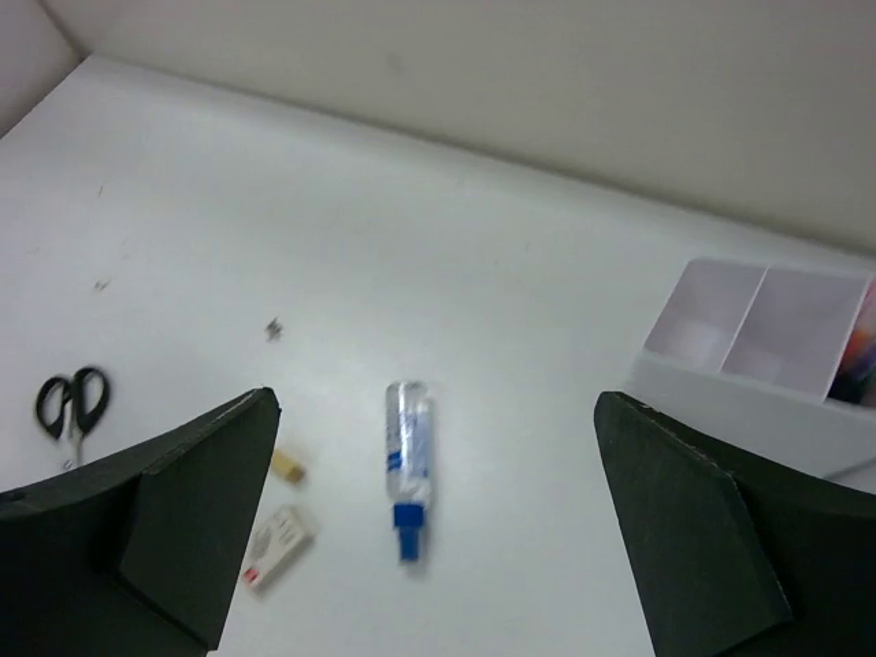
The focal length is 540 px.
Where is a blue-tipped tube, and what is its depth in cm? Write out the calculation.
Location: (408, 466)
Edges: (409, 381), (409, 563)
Size in the image = 563 - 381 = 182 px
Actual size ≈ 13.4 cm
Depth = focal length × actual size / size in the image = 540 × 13.4 / 182 = 39.8 cm
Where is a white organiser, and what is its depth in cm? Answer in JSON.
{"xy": [767, 342], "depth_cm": 39.9}
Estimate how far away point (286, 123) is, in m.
0.61
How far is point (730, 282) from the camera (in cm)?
38.0
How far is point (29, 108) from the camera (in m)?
0.69
